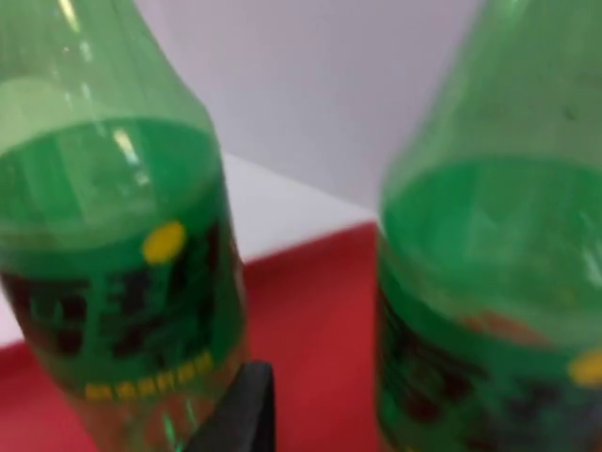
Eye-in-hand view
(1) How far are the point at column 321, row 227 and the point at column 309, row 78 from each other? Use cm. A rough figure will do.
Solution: 9 cm
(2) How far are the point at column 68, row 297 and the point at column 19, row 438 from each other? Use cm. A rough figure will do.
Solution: 17 cm
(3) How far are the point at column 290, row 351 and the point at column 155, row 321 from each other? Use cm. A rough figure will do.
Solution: 15 cm
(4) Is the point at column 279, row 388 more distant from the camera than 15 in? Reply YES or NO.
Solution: NO
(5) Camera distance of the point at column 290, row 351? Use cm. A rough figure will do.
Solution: 29 cm
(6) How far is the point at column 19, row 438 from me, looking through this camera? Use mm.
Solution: 262 mm
